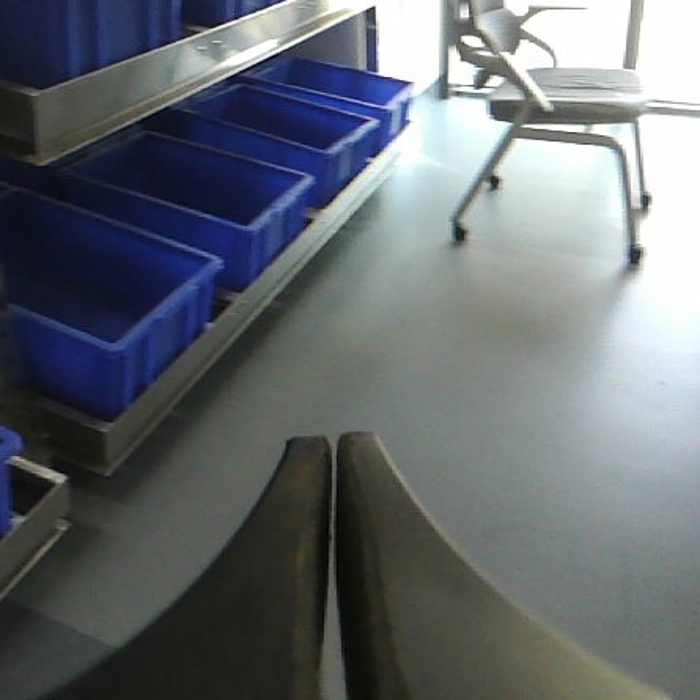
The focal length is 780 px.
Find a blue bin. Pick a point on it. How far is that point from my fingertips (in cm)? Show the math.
Where the fingertips would meet: at (329, 491), depth ≈ 12.0 cm
Blue bin: at (228, 205), depth ≈ 199.5 cm
Ahead = object depth − fingertip depth = 199.5 − 12.0 = 187.5 cm
Right of the fingertips ≈ -25.6 cm
Down from the fingertips ≈ -26.5 cm
Total distance = √(ahead² + right² + down²) = √(187.5² + (-25.6)² + (-26.5)²) = 191.1 cm
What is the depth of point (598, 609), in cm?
123.0
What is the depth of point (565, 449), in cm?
157.2
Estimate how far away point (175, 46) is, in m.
1.316
